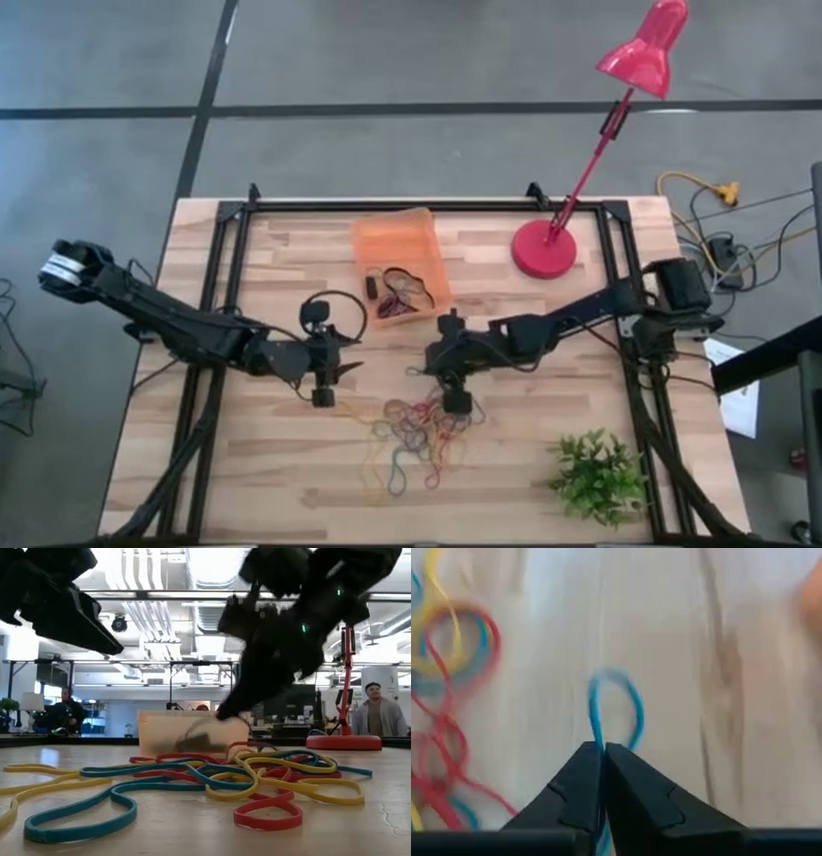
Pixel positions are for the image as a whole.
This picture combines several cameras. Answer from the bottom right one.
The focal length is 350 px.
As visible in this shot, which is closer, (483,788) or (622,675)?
(483,788)

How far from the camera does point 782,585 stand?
20.2cm

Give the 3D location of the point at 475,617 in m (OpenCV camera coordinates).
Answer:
(-0.071, -0.043, 0.169)

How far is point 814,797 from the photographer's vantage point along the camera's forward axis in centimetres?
15.9

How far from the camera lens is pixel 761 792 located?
15.7cm

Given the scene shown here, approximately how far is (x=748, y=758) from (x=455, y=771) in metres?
0.127

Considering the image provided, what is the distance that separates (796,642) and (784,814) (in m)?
0.088

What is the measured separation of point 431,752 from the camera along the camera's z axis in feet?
0.463

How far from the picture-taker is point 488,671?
0.160 m

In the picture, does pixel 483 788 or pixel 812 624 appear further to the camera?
pixel 812 624

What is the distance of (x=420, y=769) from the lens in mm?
137

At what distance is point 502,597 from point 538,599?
0.019m

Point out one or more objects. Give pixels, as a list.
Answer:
- blue rubber band (615,674)

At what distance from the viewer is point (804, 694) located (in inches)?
7.00

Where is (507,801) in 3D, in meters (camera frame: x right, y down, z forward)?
(-0.045, 0.041, 0.140)

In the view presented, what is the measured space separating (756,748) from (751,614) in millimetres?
73

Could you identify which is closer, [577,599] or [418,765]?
[418,765]

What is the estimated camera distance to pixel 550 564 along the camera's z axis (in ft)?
0.619
